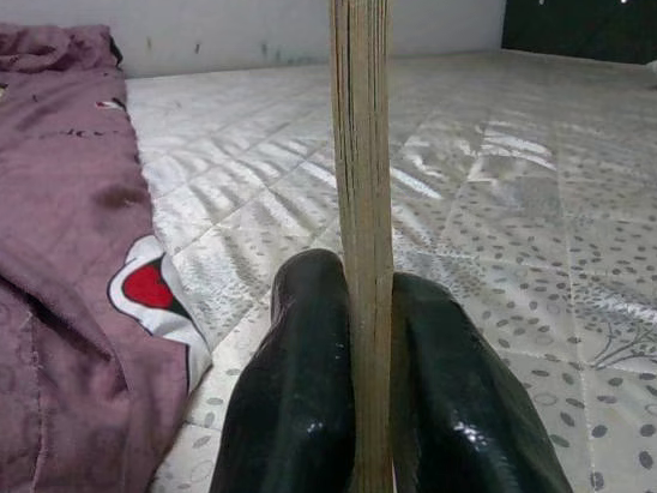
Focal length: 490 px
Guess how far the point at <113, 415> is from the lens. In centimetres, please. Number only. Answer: 14.9
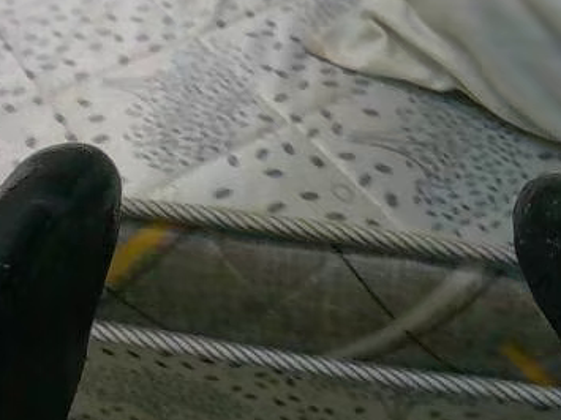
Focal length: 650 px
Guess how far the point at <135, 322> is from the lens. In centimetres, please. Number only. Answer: 32.6
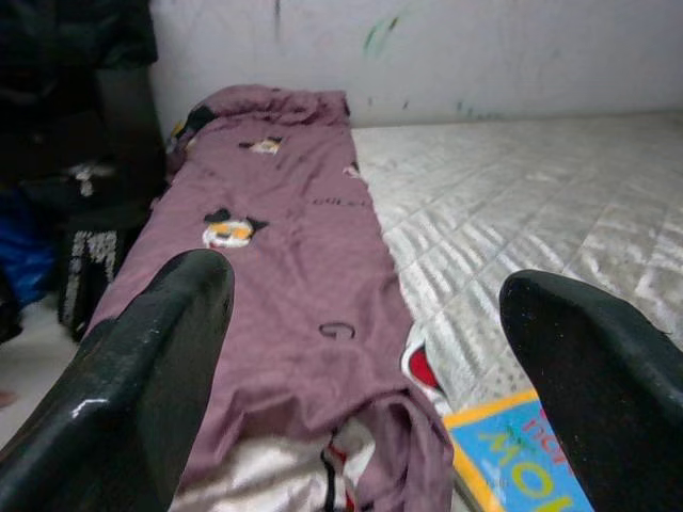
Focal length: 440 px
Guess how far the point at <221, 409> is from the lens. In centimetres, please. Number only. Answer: 31.3
